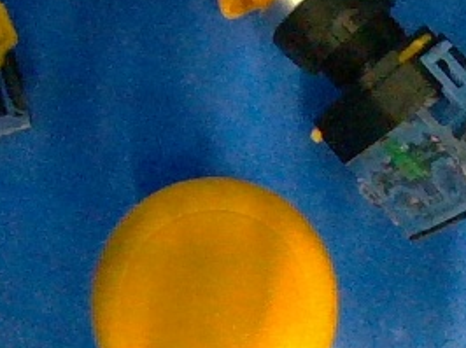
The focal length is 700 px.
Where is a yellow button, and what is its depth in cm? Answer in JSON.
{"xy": [214, 289], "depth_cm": 10.7}
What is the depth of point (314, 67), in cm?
16.6
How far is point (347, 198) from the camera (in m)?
0.185
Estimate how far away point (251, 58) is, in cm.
19.2
